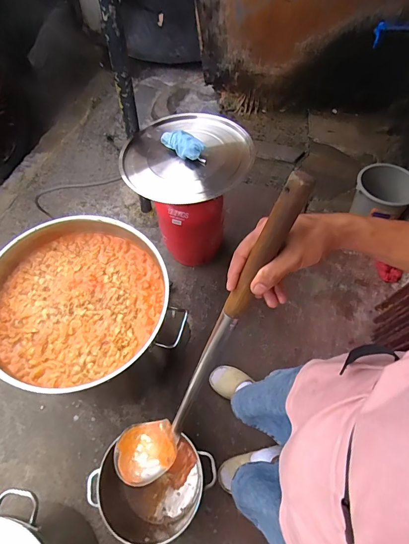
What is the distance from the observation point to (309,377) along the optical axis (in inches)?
22.62

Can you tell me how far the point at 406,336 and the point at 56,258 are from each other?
44.93 inches

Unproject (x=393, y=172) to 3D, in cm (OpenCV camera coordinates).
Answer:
(92.9, -49.2, 166.4)

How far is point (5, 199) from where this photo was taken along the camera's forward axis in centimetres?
195.9

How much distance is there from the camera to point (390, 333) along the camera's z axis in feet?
3.922

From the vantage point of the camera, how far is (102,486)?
3.236 feet

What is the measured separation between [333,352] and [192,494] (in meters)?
0.786

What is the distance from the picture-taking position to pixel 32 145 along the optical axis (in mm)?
2180

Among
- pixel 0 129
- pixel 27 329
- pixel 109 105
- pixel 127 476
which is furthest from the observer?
pixel 109 105

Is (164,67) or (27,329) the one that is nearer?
(27,329)

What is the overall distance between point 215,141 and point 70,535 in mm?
1467

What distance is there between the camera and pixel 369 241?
1.352 ft

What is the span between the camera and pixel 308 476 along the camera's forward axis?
458mm

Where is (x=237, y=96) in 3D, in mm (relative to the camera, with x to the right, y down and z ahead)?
(220, -1172, 2253)

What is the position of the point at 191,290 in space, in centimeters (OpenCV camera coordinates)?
(-5.9, 8.5, 158.6)

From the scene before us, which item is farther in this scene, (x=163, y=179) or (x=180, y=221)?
(x=180, y=221)

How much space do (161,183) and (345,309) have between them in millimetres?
937

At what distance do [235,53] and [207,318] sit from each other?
160.9 cm

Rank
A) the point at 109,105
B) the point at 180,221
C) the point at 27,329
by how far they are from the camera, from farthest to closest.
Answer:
the point at 109,105
the point at 180,221
the point at 27,329

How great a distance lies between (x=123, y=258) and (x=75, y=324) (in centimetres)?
24.0

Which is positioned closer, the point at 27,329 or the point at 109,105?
the point at 27,329

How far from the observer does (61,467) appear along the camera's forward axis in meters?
1.237

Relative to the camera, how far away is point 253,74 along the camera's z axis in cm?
208.7
